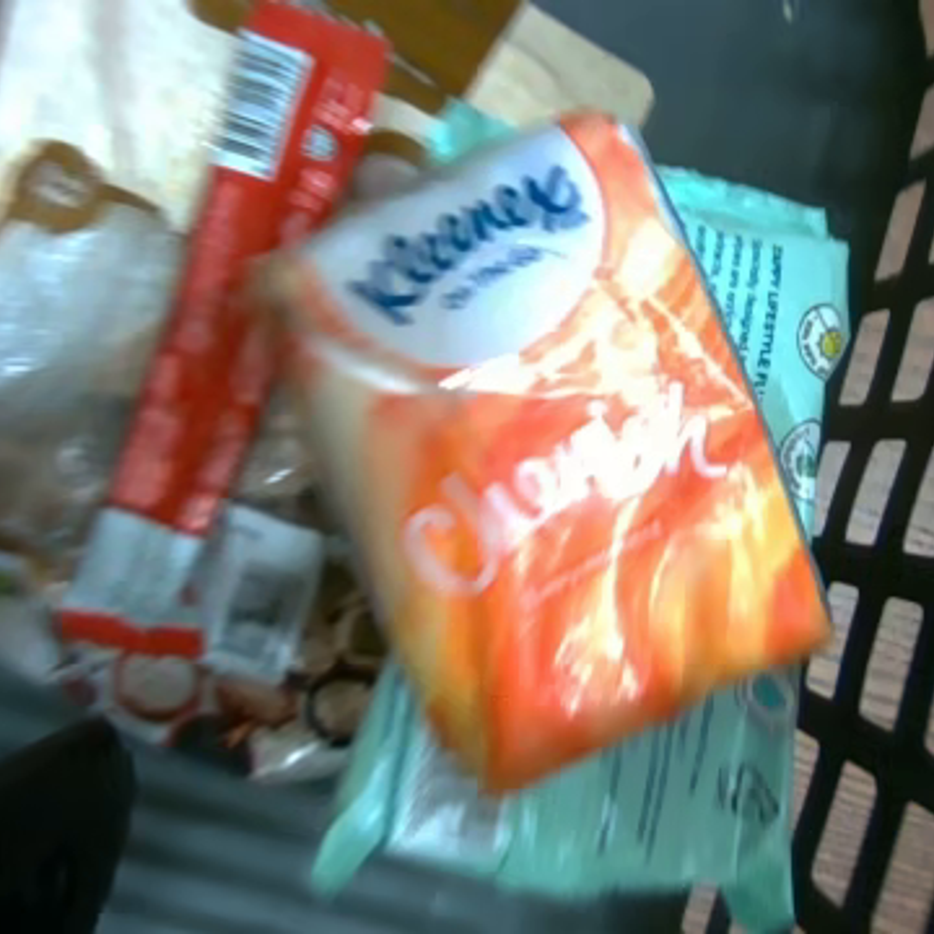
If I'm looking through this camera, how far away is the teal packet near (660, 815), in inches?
5in.
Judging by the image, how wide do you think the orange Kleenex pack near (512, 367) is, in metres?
0.05m.
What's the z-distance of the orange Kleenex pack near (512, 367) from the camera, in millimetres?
102mm.
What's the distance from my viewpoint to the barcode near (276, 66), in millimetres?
196mm.
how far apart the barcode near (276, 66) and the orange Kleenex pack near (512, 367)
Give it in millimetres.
139mm.
